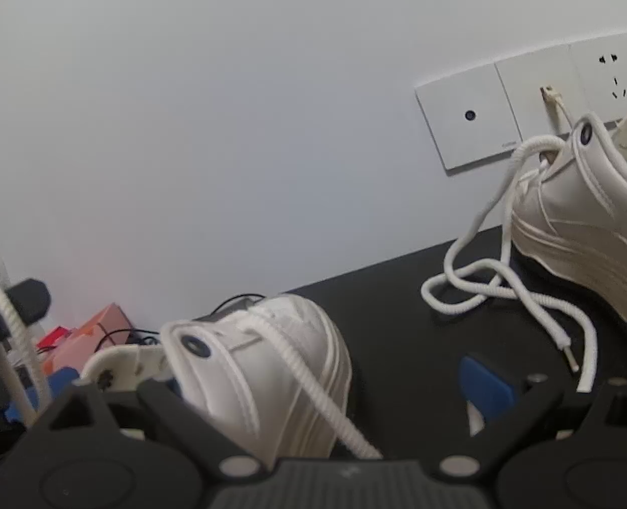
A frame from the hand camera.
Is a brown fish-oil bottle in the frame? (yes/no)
No

Point to any wall sockets. (Use "unknown" if it's out of view.)
column 546, row 98

Find a black desk and give the pixel. (Use "unknown" if it's out of view.)
column 396, row 288

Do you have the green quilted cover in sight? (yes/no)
No

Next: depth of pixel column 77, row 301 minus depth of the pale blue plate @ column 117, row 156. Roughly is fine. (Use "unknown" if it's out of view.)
unknown

